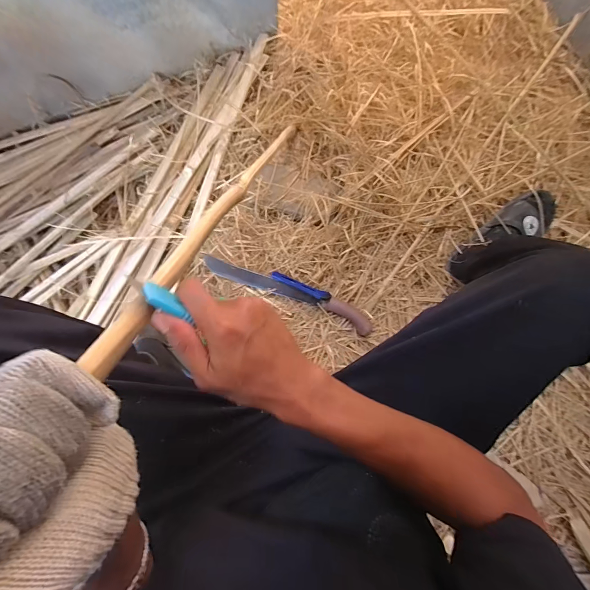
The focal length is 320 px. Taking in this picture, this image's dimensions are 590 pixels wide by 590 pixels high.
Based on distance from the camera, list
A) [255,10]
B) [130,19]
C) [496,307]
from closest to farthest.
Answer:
1. [496,307]
2. [130,19]
3. [255,10]

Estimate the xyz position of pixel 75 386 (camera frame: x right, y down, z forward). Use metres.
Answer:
(-0.104, 0.043, 0.151)

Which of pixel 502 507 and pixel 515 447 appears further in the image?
pixel 515 447

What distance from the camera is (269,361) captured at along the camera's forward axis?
24.7 cm

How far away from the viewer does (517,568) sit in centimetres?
22.7

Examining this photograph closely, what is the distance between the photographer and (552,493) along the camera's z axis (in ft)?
2.349

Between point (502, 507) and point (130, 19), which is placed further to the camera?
point (130, 19)

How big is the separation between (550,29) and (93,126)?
1169 mm

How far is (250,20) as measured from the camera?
0.748 m

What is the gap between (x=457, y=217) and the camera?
738 mm

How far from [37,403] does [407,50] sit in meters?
0.915

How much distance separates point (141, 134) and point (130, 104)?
3.22 inches

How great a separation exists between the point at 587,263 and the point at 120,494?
0.401 metres

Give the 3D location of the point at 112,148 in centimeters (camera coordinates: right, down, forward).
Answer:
(-43.1, -34.6, 75.5)

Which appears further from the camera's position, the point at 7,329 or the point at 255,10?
the point at 255,10

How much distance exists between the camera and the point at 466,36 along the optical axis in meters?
0.789

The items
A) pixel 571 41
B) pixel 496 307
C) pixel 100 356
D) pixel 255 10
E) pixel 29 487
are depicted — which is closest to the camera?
pixel 29 487

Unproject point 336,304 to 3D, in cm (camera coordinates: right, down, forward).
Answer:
(9.5, 2.1, 72.3)

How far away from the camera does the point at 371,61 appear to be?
28.30 inches

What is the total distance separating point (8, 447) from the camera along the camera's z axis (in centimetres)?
11.9

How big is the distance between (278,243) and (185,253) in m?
0.448

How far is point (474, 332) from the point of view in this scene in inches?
13.03

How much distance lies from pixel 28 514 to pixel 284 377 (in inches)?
6.47
